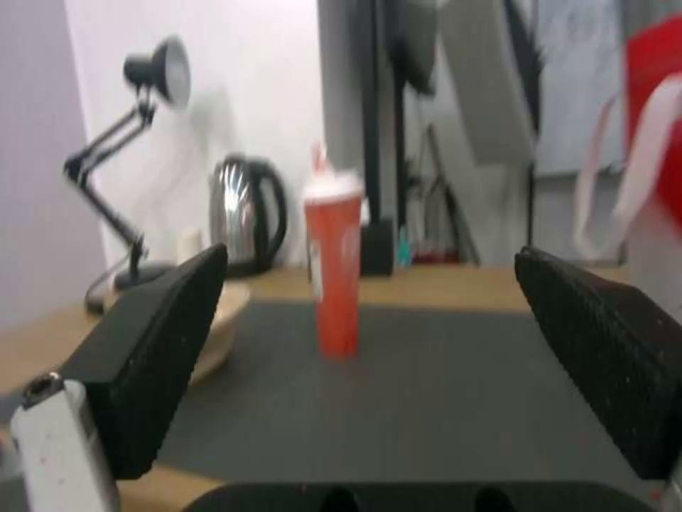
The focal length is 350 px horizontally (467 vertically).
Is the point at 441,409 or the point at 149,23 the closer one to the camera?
the point at 441,409

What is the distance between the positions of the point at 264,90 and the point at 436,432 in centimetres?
81.5

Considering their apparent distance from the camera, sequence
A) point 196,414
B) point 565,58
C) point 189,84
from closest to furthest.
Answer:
point 196,414 → point 189,84 → point 565,58

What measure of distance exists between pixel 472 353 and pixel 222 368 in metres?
0.35

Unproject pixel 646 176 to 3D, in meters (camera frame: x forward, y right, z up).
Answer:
(0.291, 0.259, 0.051)

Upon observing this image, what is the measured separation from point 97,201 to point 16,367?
1.430 feet

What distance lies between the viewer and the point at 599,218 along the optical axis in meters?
2.73

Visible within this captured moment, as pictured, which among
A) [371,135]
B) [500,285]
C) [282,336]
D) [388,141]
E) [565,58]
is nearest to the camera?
[282,336]

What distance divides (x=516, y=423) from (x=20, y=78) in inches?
55.15

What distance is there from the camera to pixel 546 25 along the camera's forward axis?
7.465 feet

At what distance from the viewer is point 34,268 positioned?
1061 mm

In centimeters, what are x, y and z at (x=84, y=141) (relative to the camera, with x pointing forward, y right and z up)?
(114.3, -87.0, 29.0)

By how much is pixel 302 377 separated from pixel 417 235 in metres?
1.60

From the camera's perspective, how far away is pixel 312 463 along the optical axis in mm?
328

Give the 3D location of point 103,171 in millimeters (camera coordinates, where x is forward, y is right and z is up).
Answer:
(1161, -820, 218)

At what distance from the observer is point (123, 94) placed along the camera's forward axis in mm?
1084

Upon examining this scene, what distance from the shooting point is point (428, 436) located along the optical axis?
0.35 meters

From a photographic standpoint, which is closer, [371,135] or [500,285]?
[500,285]

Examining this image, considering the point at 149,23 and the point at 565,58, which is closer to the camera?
the point at 149,23

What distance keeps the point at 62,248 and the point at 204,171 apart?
0.54m

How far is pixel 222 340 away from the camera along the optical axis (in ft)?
1.50

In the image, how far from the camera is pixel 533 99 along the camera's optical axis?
1.64 meters

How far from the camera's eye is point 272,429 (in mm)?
372
